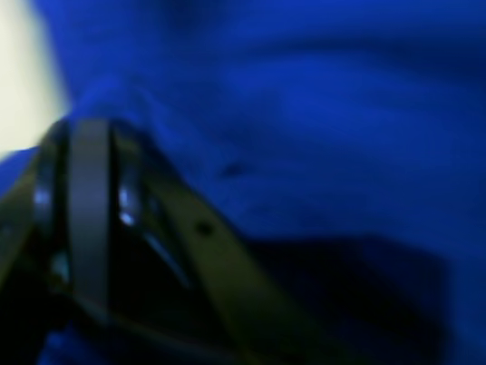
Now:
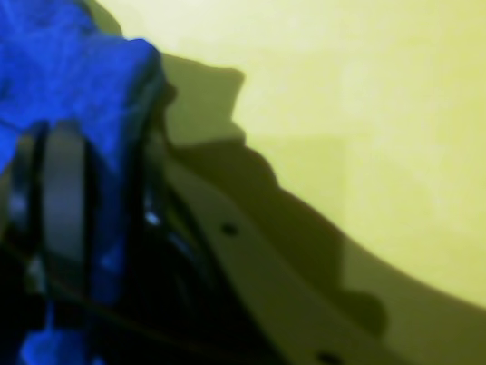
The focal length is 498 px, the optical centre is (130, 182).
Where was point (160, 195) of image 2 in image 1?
on the gripper
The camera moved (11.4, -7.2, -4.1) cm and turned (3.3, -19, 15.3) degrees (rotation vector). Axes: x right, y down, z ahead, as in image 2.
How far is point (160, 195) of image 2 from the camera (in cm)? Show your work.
In image 1: it moves with the camera, so can't triangulate
Depth ≈ 9.7 cm
